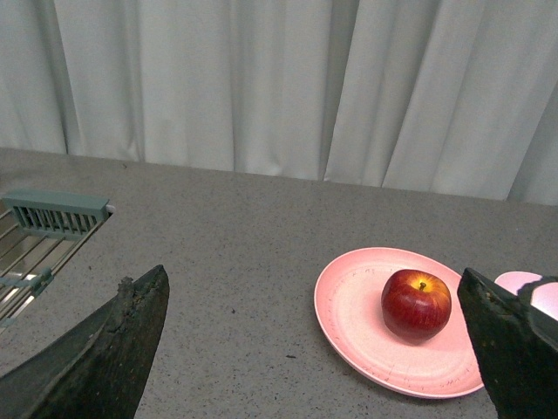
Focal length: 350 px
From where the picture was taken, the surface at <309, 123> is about 698 millimetres away.
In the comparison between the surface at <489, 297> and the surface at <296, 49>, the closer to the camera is the surface at <489, 297>.
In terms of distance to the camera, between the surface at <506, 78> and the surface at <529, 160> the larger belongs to the surface at <529, 160>.
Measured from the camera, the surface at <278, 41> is 625 millimetres away.
